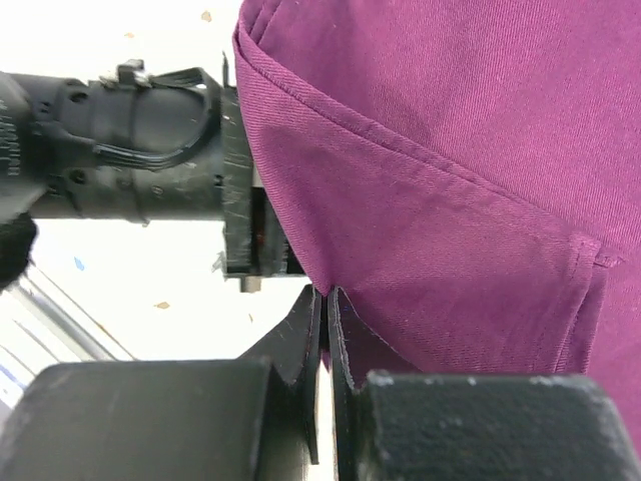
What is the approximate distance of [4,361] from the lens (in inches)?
12.39

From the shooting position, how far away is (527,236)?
15.7 cm

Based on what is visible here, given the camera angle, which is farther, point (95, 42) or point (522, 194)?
point (95, 42)

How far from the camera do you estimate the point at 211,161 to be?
0.146m

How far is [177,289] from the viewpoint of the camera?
26.6cm

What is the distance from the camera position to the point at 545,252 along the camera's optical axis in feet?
0.523

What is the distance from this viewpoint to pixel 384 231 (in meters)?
0.145

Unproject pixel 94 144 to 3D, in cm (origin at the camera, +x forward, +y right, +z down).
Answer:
(13.6, -8.1, -3.5)

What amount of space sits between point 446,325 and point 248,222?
0.086 meters

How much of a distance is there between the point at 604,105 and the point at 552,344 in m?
0.100

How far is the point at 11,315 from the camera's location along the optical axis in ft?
0.984

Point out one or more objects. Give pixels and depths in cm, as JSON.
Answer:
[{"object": "pack", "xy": [452, 252], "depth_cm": 14.9}]

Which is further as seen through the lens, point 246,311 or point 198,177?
point 246,311

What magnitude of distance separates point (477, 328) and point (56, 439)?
0.495 feet

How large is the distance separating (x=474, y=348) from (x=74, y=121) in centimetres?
16.9

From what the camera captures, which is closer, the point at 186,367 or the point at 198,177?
the point at 186,367

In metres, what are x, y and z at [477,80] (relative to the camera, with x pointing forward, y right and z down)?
(0.153, 0.058, -0.065)

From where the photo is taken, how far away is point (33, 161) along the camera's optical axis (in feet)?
0.410
